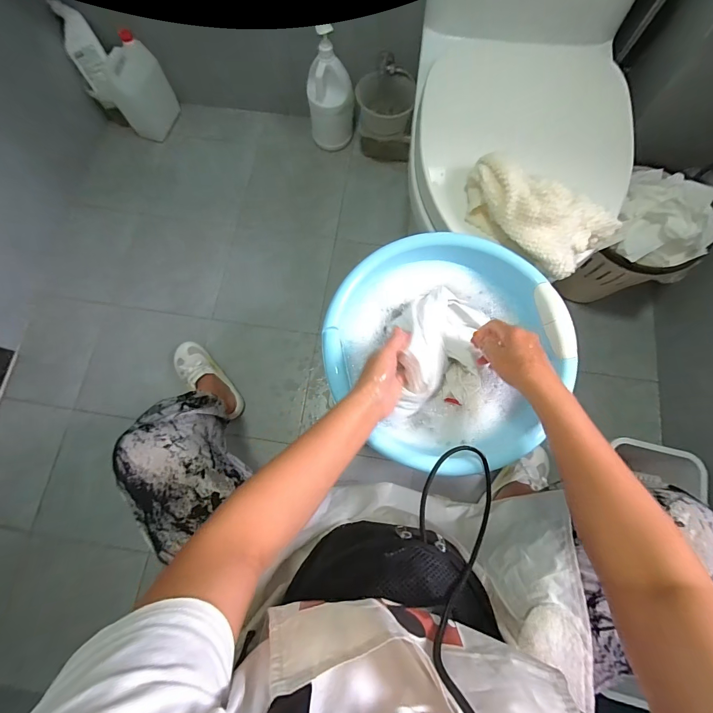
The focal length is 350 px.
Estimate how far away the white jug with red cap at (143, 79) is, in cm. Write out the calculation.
Endpoints: (118, 32), (169, 132)
Actual size ~ 33.6 cm
Size in pixels = sqrt((169 - 118)**2 + (132 - 32)**2) = 112 px
Depth = focal length * actual size / size in pixels = 350 * 33.6 / 112 = 105.0 cm
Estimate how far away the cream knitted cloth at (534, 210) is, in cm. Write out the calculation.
Endpoints: (476, 162), (601, 248)
Actual size ~ 22.5 cm
Size in pixels = sqrt((601 - 476)**2 + (248 - 162)**2) = 152 px
Depth = focal length * actual size / size in pixels = 350 * 22.5 / 152 = 51.8 cm
